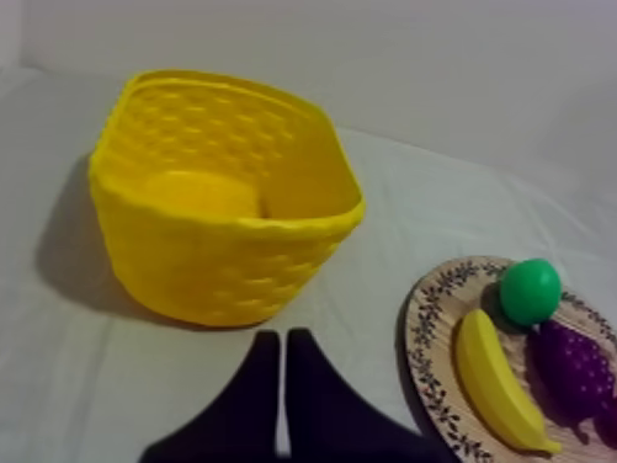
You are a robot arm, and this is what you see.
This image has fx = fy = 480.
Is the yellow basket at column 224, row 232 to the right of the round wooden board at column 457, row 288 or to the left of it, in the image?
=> left
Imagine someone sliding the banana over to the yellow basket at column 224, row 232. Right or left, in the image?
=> left
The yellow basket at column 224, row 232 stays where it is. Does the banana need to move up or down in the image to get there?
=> up
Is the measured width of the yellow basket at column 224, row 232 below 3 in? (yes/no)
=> no
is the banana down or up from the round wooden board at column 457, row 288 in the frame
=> down
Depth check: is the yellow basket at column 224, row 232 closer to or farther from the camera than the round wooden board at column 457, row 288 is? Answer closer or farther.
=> closer
